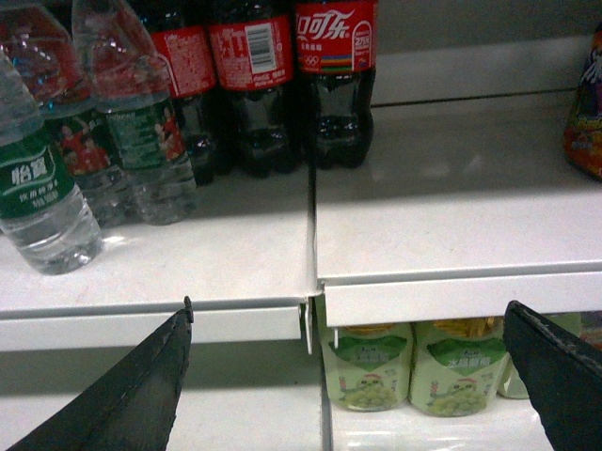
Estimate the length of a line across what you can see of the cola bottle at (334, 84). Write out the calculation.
True span ~ 6.8 cm
Opposite edges: (305, 84), (372, 84)
Span in the image = 372 - 305 = 67 px
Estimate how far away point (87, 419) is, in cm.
6.3
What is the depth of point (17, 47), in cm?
28.1
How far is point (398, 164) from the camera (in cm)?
41.4
